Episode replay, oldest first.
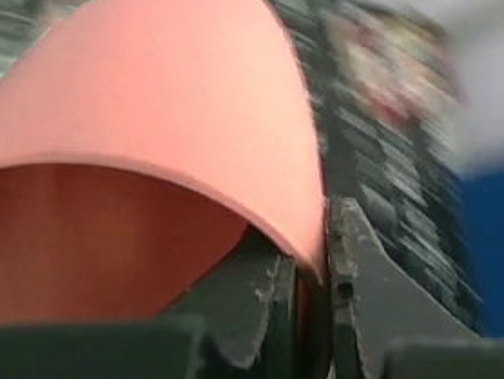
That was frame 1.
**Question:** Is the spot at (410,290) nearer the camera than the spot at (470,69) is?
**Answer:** yes

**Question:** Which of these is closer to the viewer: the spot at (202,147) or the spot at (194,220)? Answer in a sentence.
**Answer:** The spot at (202,147) is nearer.

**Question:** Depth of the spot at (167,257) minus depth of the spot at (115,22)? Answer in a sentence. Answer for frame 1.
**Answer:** That's about 3.9 centimeters.

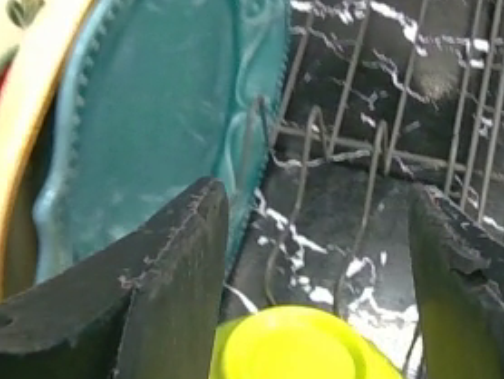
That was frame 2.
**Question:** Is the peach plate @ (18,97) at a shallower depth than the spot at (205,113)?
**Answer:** yes

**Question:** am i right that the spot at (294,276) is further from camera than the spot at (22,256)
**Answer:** yes

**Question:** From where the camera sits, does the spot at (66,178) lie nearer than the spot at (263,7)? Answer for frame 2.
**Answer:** yes

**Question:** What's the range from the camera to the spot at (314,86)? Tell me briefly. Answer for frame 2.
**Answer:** Depth: 39.6 centimeters.

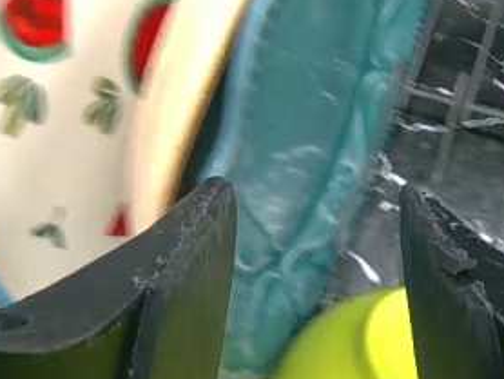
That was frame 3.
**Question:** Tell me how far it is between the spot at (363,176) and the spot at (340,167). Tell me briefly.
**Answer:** ~1.7 centimeters

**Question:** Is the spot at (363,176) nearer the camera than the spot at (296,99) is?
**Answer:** no

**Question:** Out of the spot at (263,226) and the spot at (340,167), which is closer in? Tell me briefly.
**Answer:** the spot at (263,226)

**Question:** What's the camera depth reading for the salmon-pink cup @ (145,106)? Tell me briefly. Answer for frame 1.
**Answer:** 10.6 centimeters.

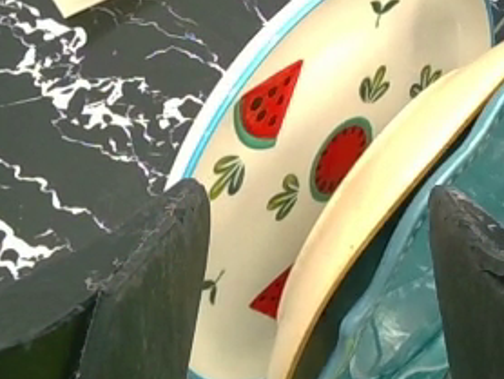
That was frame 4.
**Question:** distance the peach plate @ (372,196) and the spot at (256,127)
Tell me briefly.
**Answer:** Best guess: 6.9 centimeters.

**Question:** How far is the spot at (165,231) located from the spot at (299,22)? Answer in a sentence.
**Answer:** I get 14.3 centimeters.

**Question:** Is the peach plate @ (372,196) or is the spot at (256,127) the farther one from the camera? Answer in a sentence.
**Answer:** The spot at (256,127) is the farther one.

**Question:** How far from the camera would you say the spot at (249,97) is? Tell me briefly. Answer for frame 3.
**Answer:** Somewhere near 15.6 centimeters.

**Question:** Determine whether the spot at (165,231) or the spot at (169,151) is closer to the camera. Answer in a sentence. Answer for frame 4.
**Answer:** The spot at (165,231) sits closer.

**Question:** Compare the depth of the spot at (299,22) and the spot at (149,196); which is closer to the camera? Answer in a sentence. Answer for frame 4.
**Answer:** That would be the spot at (299,22).

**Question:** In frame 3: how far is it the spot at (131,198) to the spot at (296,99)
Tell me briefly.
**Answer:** Roughly 10.0 centimeters in a straight line.

